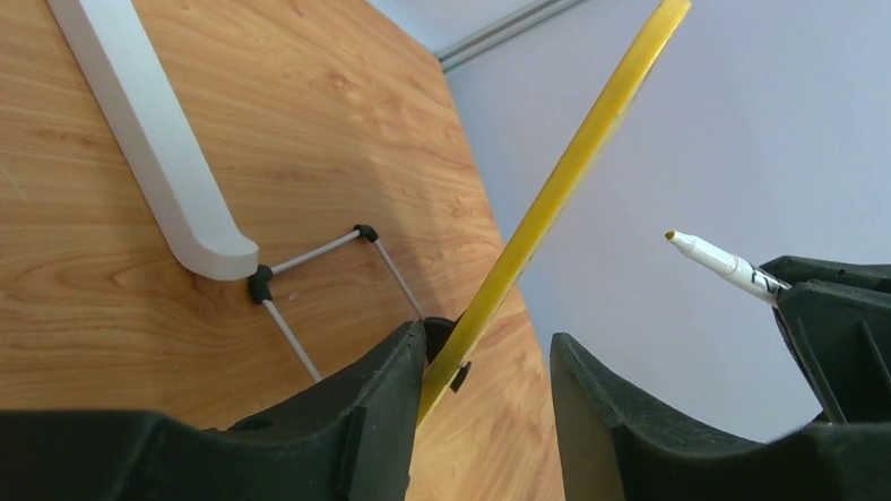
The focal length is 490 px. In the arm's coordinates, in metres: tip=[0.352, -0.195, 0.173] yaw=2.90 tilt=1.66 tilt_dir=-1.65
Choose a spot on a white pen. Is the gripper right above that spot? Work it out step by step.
White pen: at (731, 266)
Where the gripper would land: (144, 465)
Error right in the picture ≈ 0.045 m
Error up in the picture ≈ 0.037 m
Picture right, in the arm's axes = (cos(yaw), sin(yaw)) = (cos(2.90), sin(2.90)) = (-0.971, 0.239)
Picture up, in the arm's axes = (-sin(yaw), cos(yaw)) = (-0.239, -0.971)
Move = error right * picture right + error up * picture up = 0.045 * (-0.971, 0.239) + 0.037 * (-0.239, -0.971) = (-0.053, -0.025) m
Target = tip + move = (0.352, -0.195) + (-0.053, -0.025) = (0.299, -0.220) m
Length of the move = sqrt((-0.053)^2 + (-0.025)^2) = 0.059 m
Lined up (within 0.02 m)? 0.059 >= 0.02, so no
